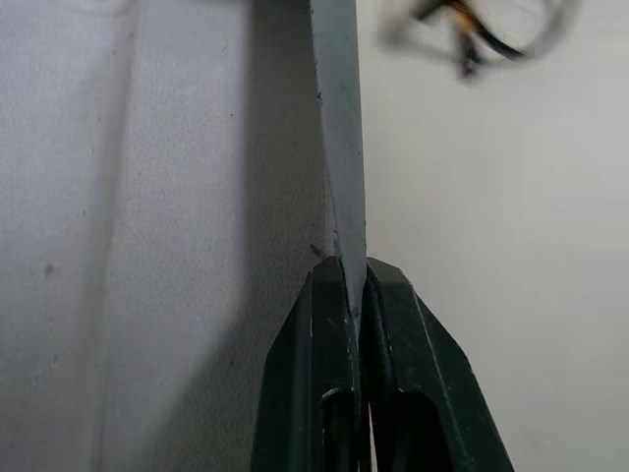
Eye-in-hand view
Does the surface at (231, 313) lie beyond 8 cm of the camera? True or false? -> true
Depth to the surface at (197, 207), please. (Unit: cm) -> 11.1
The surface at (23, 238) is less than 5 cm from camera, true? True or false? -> false
